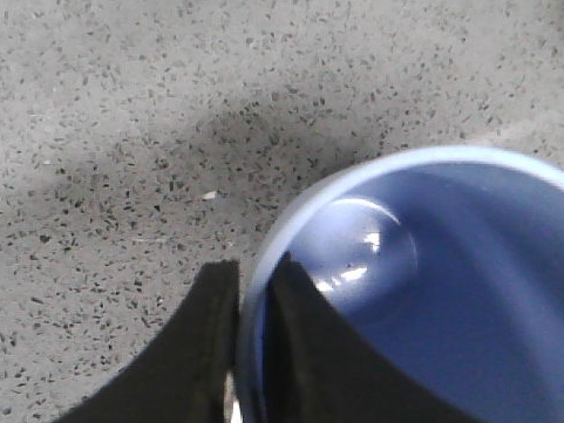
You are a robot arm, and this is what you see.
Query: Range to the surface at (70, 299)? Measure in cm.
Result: 20.5 centimetres
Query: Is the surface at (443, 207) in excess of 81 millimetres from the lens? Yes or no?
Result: yes
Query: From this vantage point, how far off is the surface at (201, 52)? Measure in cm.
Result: 21.4 centimetres
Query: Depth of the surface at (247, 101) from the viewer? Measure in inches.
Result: 8.5 inches
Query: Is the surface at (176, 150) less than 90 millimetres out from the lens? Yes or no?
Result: no
